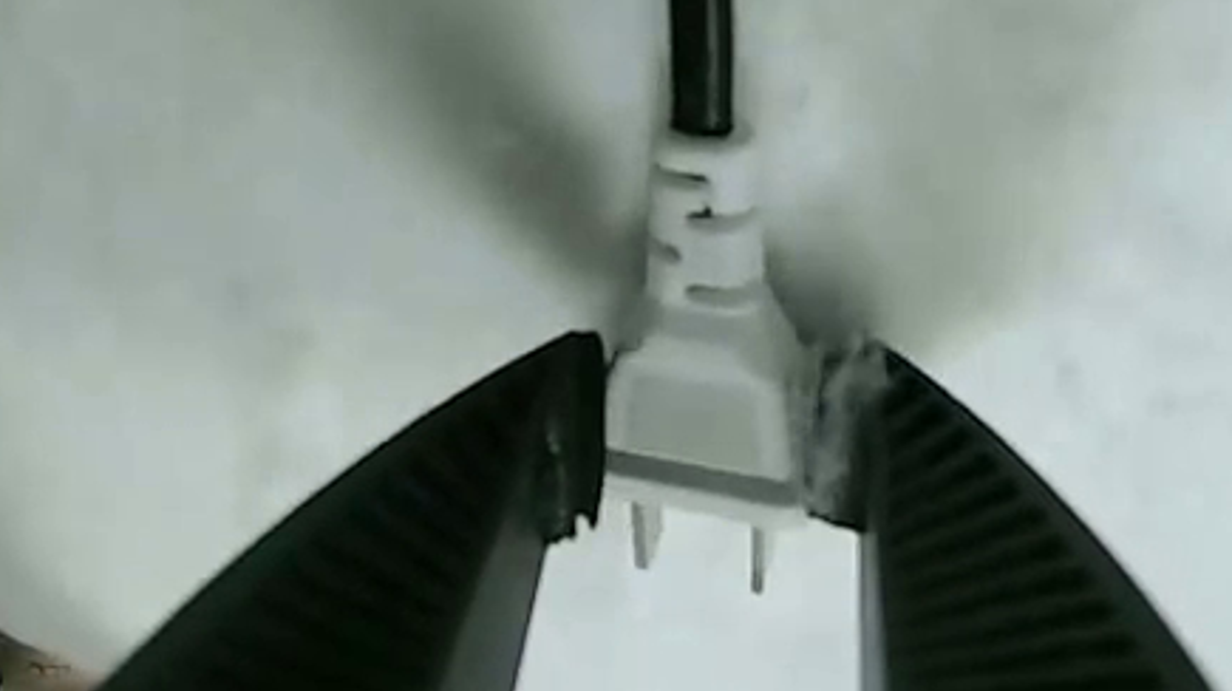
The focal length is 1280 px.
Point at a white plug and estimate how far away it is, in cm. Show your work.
Pixel: (712, 363)
Endpoints: (621, 352), (810, 364)
Span in the image = sqrt((810 - 621)**2 + (364 - 352)**2) = 189 px
Real span ~ 1.9 cm
Distance = focal length * real span / span in the image = 1280 * 1.9 / 189 = 12.9 cm
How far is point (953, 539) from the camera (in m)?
0.101
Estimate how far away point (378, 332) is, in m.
0.147
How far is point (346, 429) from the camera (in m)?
0.158
